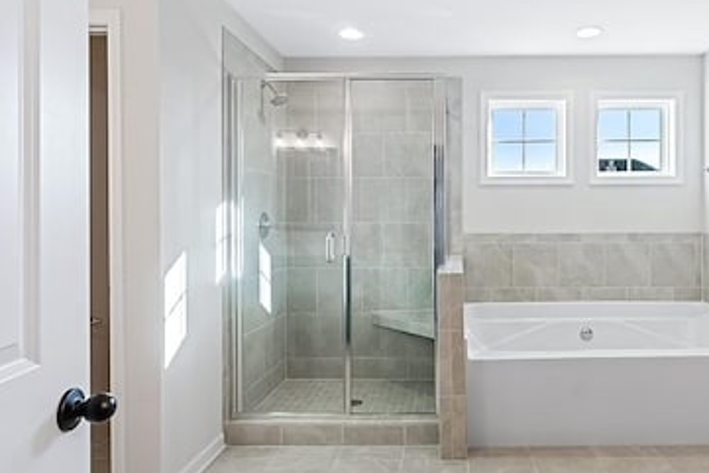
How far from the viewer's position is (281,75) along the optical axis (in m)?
3.75

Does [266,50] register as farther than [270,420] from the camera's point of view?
Yes

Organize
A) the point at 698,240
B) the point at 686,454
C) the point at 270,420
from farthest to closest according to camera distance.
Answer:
the point at 698,240
the point at 270,420
the point at 686,454

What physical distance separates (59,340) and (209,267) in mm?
2232

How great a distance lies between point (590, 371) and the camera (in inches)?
122

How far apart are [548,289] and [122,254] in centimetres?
291

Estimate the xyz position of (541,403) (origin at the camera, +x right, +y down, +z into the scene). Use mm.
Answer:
(986, 879, 3158)

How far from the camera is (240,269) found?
366cm

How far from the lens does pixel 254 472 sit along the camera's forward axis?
10.2 ft

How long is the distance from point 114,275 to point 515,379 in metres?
1.96

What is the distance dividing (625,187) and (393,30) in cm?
204

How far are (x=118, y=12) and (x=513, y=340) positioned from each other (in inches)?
119

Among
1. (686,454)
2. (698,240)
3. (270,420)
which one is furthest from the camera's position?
(698,240)

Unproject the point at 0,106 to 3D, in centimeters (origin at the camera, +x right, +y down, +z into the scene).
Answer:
(-47, -18, 92)

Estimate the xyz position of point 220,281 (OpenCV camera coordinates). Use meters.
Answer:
(-0.68, 0.24, 3.44)

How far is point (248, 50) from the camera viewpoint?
3.89 m

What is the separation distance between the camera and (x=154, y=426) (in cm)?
278

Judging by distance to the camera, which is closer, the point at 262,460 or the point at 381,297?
the point at 262,460

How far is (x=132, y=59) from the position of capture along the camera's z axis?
276 cm

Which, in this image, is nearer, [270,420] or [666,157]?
[270,420]

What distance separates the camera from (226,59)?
11.7ft

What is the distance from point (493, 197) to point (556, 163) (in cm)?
54

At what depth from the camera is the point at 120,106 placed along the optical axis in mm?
2779
